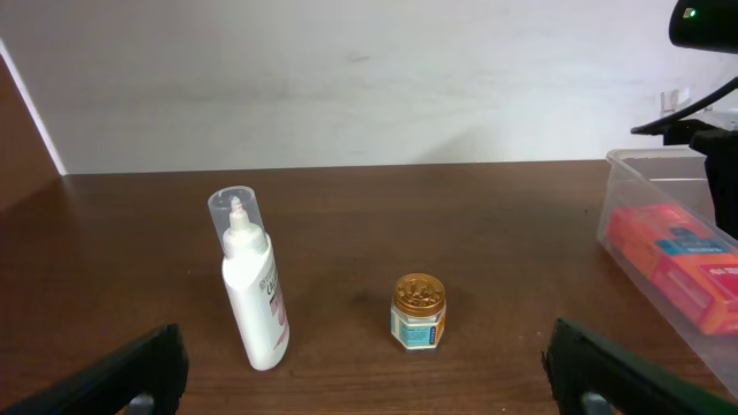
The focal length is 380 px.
Q: If a vertical line swept across the image from left to right, which would it hit last: the bottle located at (249, 269) or the jar?
A: the jar
Q: Turn the picture a quarter turn counterclockwise: would the jar be above or below the bottle located at (249, 269)?
A: above
